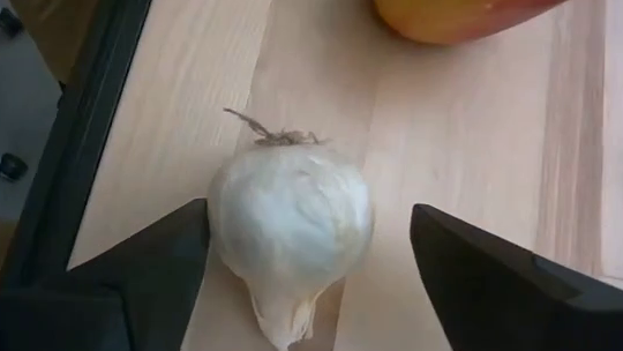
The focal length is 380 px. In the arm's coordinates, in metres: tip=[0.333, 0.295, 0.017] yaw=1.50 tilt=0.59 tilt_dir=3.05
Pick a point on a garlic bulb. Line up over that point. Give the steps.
Garlic bulb: at (290, 225)
Where the gripper would land: (317, 216)
Error right in the image ~ -0.009 m
Error up in the image ~ -0.004 m
Image right, in the arm's axes = (cos(yaw), sin(yaw)) = (cos(1.50), sin(1.50)) = (0.071, 0.997)
Image up, in the arm's axes = (-sin(yaw), cos(yaw)) = (-0.997, 0.071)
Move = error right * image right + error up * image up = -0.009 * (0.071, 0.997) + (-0.004) * (-0.997, 0.071) = (0.003, -0.009) m
Goal = tip + move = (0.333, 0.295) + (0.003, -0.009) = (0.336, 0.286) m
Length of the move = sqrt(0.003**2 + (-0.009)**2) = 0.009 m
Lined up to begin with (within 0.02 m)? 0.009 < 0.02, so yes
